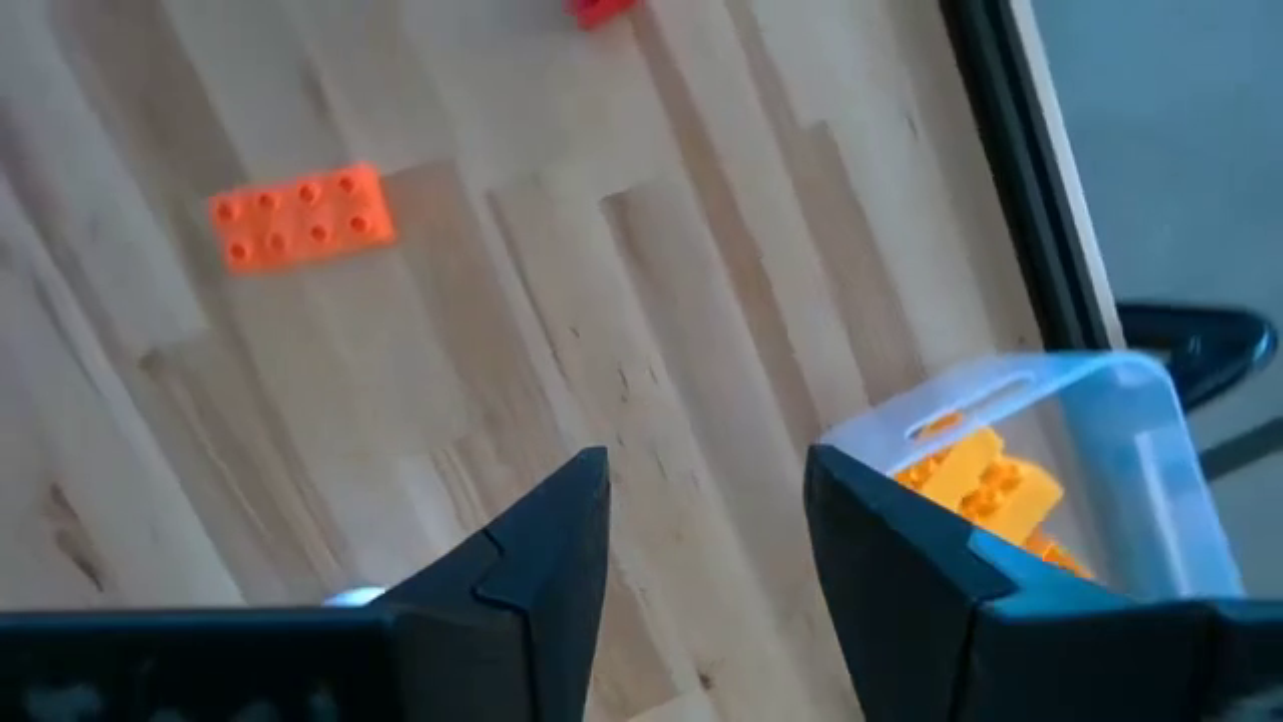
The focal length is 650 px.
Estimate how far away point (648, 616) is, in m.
0.326
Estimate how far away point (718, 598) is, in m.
0.330
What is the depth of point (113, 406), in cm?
28.1
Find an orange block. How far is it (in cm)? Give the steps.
Location: (309, 219)
Edge pixels: (221, 238), (383, 200)
Size in the image = √((383 − 221)² + (238 − 200)²) = 166 px
Real size ≈ 6.5 cm
Distance from the camera = focal length × real size ÷ size in the image = 650 × 6.5 ÷ 166 = 25.5 cm
